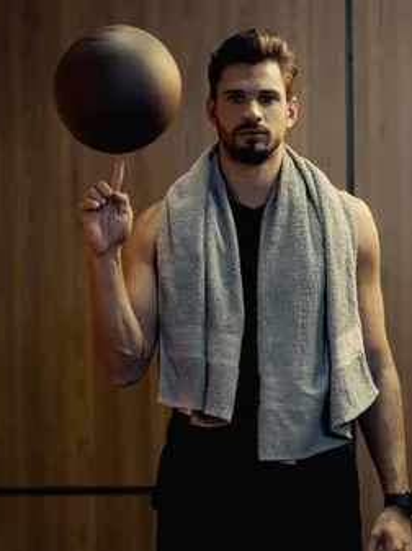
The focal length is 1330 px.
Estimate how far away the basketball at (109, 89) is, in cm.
226.0
